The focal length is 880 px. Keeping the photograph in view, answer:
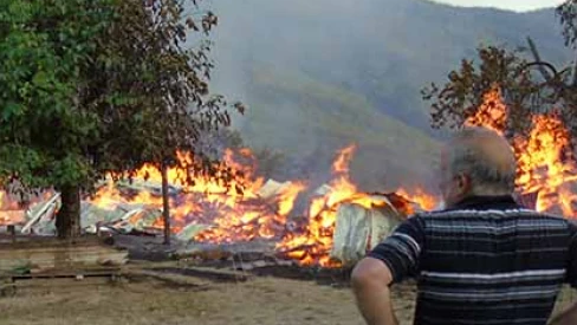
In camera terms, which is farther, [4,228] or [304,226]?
[4,228]

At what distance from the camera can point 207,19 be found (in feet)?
54.2

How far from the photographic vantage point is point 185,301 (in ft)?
47.2

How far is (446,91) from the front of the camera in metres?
17.3

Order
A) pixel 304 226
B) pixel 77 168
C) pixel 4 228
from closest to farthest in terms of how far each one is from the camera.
pixel 77 168, pixel 304 226, pixel 4 228

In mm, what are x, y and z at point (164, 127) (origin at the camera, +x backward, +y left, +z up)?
(-16134, 2287, 656)

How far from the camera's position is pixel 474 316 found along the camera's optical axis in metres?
3.04

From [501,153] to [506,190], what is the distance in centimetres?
13

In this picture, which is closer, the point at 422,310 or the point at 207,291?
the point at 422,310

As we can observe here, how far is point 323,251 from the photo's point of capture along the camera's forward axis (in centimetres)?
2040

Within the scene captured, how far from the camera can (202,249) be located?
21.4 meters

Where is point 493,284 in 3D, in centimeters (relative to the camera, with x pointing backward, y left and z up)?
(-303, -69, -41)

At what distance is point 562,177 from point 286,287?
26.0 feet

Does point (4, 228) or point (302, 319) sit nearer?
point (302, 319)

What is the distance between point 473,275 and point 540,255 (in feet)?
0.81

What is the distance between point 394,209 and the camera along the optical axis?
1927 centimetres

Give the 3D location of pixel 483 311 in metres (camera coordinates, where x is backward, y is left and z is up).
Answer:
(-3.04, -0.65, -0.51)

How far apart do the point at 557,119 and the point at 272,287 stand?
6573mm

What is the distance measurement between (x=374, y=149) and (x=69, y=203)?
116 ft

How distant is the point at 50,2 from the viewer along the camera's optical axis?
49.7ft

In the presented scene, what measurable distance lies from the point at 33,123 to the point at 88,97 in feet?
4.17

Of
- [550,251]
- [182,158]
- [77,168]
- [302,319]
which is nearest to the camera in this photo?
[550,251]

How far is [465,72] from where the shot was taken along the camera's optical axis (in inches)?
678
